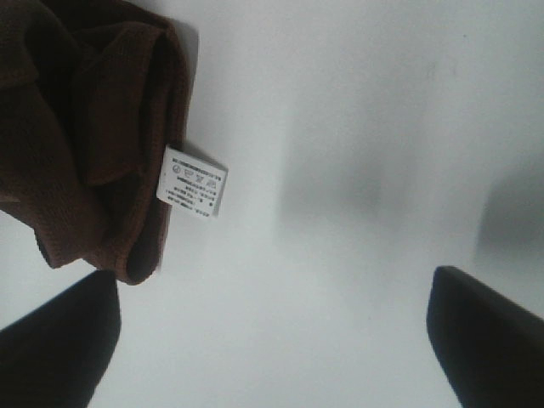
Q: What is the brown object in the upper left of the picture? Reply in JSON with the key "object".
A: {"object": "folded brown fabric item"}
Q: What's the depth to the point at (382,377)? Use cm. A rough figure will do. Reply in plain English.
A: Maybe 17 centimeters.
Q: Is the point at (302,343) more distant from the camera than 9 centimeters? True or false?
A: true
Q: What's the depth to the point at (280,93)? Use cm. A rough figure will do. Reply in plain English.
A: The point at (280,93) sits about 17 centimeters away.
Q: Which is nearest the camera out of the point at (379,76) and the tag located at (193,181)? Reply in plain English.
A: The point at (379,76).
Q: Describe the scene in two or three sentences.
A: A dark brown piece of fabric lies bunched up on a plain, pale surface, with a small white printed label sticking out from its edge. Two dark, blurry gripper fingers show at the lower corners of the view. The rest of the surface is mostly empty, with some soft shadows.
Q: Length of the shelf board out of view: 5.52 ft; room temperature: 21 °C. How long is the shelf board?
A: The shelf board is 5.52 ft long.
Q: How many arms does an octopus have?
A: An octopus has eight arms.
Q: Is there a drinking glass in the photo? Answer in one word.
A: No
